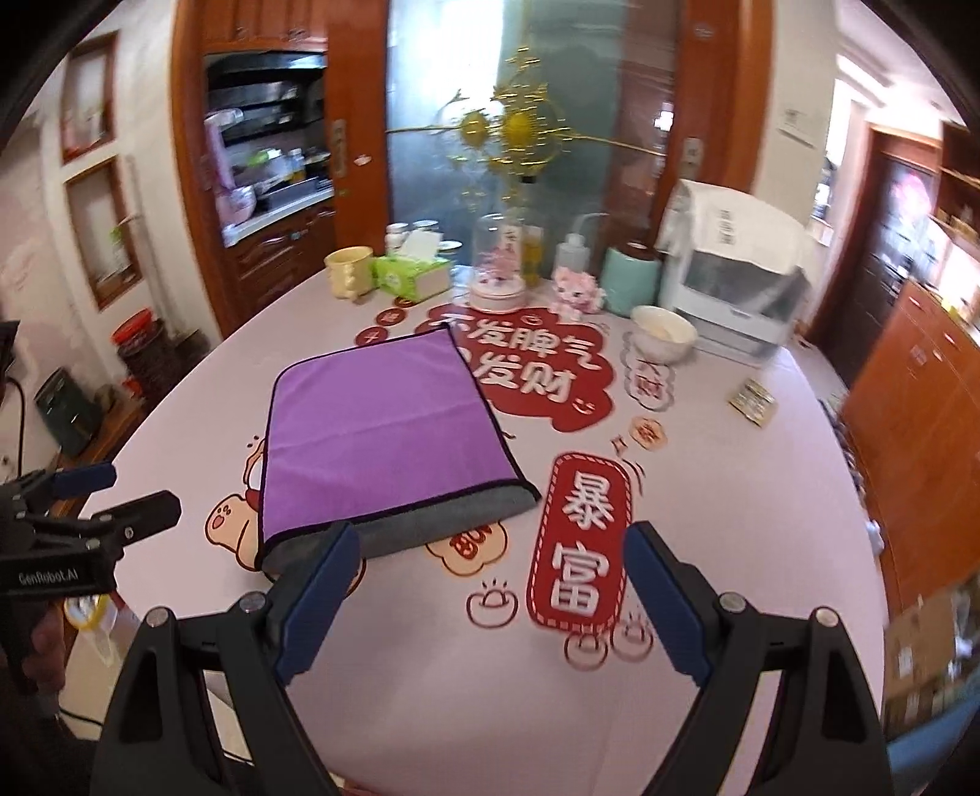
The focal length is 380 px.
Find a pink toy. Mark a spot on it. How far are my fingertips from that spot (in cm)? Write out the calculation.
Where the fingertips would meet: pixel (494, 523), depth ≈ 12.9 cm
Pink toy: pixel (576, 291), depth ≈ 63.0 cm
Forward = object depth - fingertip depth = 63.0 - 12.9 = 50.1 cm
Right of the fingertips ≈ 15.1 cm
Down from the fingertips ≈ -26.6 cm
Straight-line distance = sqrt(forward^2 + right^2 + down^2) = sqrt(50.1^2 + 15.1^2 + (-26.6)^2) = 58.7 cm
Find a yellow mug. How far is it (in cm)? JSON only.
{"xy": [348, 266], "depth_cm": 62.3}
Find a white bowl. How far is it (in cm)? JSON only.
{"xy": [665, 338], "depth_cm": 52.5}
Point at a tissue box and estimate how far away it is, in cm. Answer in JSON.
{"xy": [413, 280], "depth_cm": 64.2}
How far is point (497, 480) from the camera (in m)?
0.369
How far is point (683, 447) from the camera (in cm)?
45.0
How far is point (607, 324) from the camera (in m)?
0.657
